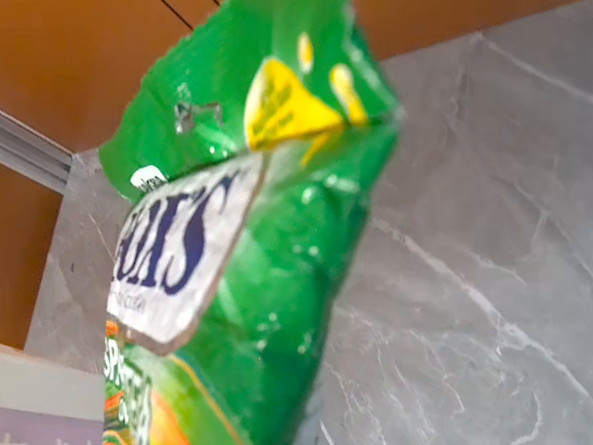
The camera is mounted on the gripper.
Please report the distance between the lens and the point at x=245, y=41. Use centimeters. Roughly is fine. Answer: Approximately 9 centimeters
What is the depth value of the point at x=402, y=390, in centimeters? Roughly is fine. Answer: Approximately 35 centimeters
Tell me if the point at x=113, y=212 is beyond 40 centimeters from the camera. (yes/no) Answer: Yes
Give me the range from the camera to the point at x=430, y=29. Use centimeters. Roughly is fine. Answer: Approximately 43 centimeters
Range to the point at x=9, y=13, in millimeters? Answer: Approximately 464 millimeters
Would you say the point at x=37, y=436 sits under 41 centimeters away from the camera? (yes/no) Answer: Yes
